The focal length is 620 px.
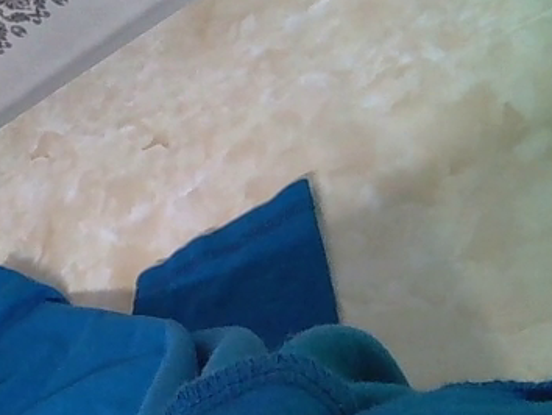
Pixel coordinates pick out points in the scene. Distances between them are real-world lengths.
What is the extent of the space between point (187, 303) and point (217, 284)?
2.4 cm

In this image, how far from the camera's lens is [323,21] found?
39.2 centimetres

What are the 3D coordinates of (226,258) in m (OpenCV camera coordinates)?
(-0.030, 0.030, 0.364)

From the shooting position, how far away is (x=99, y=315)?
389 millimetres

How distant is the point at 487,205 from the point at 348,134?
90 millimetres

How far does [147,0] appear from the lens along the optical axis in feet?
1.733

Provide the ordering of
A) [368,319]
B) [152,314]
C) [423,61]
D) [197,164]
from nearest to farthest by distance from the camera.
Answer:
1. [368,319]
2. [423,61]
3. [152,314]
4. [197,164]

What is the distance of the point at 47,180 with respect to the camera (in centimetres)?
51.8

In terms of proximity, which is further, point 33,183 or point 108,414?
point 33,183

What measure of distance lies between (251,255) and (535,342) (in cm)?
15.6

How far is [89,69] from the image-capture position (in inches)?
21.25

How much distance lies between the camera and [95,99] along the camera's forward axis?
51.5 centimetres

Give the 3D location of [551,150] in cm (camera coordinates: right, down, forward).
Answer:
(11.8, -2.4, 28.5)

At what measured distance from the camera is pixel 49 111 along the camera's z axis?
55.6 centimetres

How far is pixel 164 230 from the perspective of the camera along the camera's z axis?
1.342ft

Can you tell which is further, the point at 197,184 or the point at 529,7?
the point at 197,184

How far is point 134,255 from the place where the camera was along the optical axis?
16.42 inches

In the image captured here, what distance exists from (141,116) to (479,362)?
1.013 feet

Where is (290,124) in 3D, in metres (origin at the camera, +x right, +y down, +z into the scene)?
(0.008, -0.049, 0.378)

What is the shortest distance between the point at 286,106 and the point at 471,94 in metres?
0.112

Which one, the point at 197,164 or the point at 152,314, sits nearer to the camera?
the point at 152,314

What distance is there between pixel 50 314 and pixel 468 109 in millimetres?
300

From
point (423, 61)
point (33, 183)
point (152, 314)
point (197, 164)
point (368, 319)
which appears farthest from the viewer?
point (33, 183)
